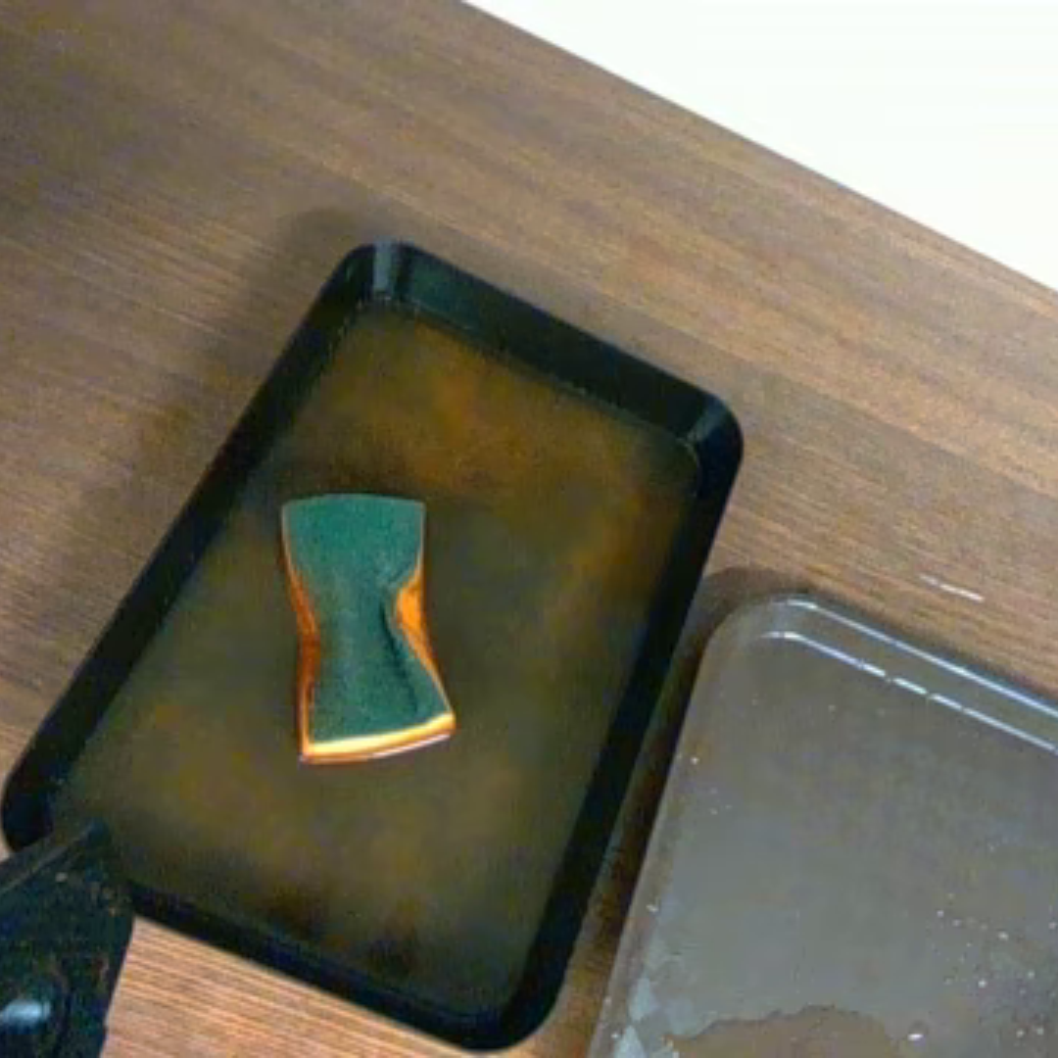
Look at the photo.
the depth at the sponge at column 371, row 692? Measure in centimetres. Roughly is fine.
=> That's 34 cm.
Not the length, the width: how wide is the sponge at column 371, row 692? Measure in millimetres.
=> Somewhere near 47 mm.
